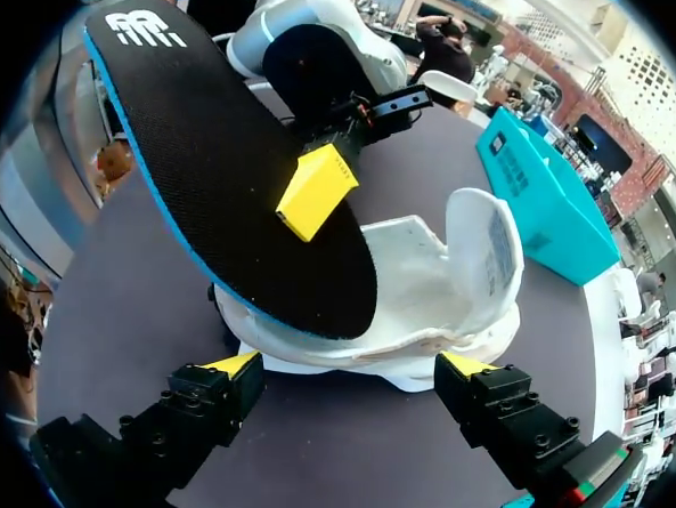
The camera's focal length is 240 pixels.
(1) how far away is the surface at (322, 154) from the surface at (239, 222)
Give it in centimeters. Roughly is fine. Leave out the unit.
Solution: 5
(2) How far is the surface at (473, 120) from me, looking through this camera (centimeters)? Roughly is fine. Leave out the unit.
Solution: 303
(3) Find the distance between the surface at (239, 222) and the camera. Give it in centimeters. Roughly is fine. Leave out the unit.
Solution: 8
